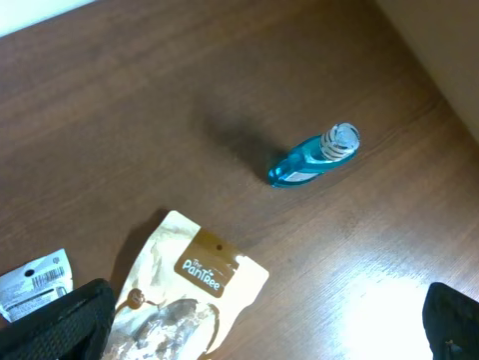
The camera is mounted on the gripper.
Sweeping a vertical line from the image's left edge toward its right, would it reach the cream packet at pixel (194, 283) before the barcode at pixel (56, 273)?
no
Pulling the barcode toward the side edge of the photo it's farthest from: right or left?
right
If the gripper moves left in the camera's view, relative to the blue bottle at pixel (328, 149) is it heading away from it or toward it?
away from it
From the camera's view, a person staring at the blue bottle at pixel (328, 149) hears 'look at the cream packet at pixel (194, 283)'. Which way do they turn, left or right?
left
